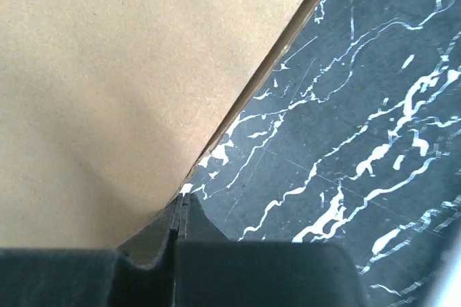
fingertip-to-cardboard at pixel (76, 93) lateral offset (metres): 0.04 to the left
